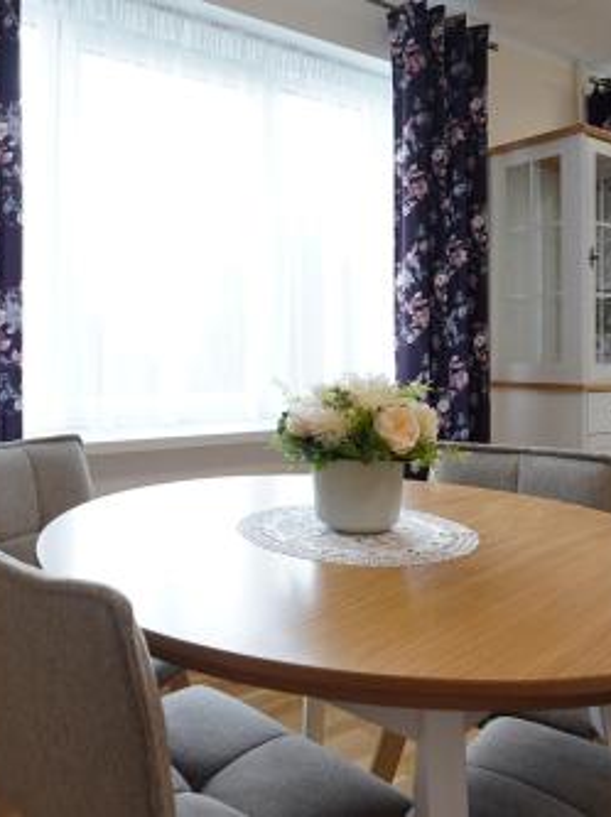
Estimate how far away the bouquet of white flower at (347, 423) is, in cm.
133.6
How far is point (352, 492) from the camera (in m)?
1.37
